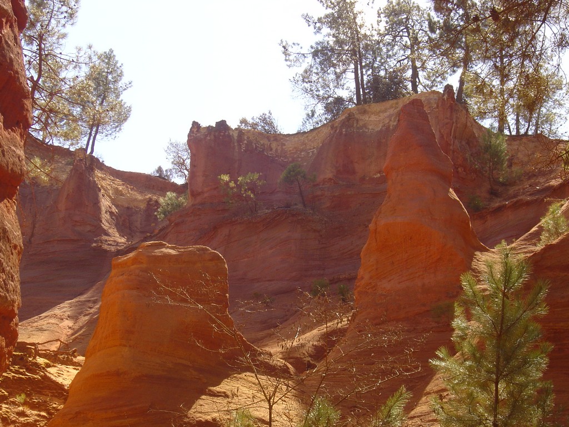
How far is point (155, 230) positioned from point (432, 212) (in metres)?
26.3

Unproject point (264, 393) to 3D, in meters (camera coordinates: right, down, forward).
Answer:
(-0.23, 2.06, 7.13)

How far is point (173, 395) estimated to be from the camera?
33.1 ft

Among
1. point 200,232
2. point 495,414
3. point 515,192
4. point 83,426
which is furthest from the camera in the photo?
point 200,232

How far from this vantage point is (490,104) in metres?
10.3

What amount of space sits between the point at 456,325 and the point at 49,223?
3238cm

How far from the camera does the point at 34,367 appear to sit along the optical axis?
41.8 ft

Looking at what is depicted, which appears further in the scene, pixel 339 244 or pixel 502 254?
pixel 339 244

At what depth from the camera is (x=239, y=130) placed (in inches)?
1494

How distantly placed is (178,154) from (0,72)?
44989 mm

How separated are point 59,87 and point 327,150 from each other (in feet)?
77.8

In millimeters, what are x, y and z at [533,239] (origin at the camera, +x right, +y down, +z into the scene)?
(5838, 607, 14625)

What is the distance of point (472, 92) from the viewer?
10477 millimetres

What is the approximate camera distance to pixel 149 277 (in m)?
11.8

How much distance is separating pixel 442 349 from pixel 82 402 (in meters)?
5.90

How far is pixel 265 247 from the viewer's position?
29.5m

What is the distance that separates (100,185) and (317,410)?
37.5 metres

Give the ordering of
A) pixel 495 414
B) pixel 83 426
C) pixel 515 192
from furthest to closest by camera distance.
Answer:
pixel 515 192, pixel 83 426, pixel 495 414

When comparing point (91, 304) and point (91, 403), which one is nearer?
point (91, 403)

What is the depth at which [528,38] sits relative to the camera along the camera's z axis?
9.91 meters

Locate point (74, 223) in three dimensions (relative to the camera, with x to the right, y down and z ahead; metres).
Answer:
(-12.11, 0.56, 35.88)

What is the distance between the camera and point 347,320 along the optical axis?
706 inches

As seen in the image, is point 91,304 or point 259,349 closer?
point 259,349
